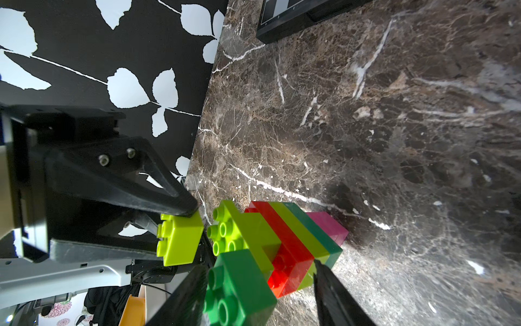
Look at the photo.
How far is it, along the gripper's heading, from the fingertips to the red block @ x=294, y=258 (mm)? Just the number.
19
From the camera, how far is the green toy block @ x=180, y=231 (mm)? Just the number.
117
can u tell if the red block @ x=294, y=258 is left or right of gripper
right
